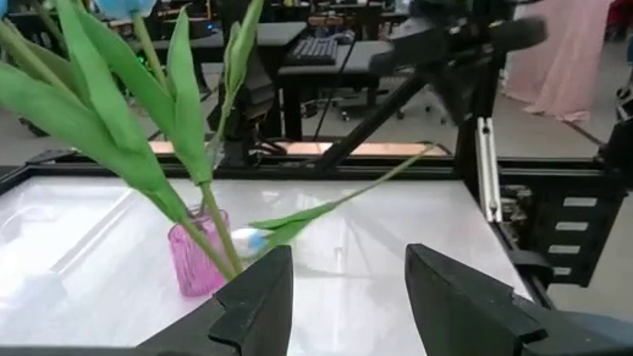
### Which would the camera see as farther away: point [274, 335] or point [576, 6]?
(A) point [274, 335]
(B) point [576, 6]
B

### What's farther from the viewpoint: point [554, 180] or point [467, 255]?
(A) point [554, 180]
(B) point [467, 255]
A

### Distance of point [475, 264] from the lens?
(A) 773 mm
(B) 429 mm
B

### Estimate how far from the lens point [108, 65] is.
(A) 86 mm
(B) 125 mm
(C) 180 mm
C

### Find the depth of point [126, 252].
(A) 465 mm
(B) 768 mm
A

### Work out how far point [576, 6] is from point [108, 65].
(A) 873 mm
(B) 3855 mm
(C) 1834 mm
B

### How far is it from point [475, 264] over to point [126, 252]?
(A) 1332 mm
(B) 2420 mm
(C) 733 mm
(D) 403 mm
D

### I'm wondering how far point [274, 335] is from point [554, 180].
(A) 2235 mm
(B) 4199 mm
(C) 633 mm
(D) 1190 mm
C

